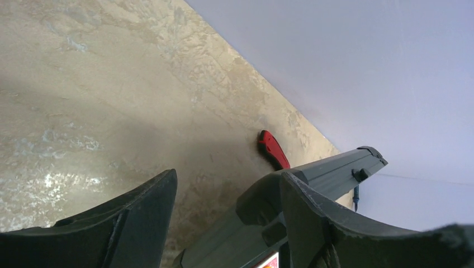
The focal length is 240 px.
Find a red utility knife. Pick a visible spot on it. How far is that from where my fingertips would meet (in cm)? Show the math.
Where the fingertips would meet: pixel (228, 175), depth ≈ 14.8 cm
Red utility knife: pixel (270, 150), depth ≈ 47.1 cm
Ahead = object depth - fingertip depth = 47.1 - 14.8 = 32.3 cm
Right of the fingertips ≈ 6.7 cm
Down from the fingertips ≈ 0.6 cm
Straight-line distance = √(ahead² + right² + down²) = √(32.3² + 6.7² + 0.6²) = 33.0 cm
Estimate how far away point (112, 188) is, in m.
0.270
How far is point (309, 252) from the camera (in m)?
0.087
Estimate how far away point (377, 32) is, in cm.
30.7
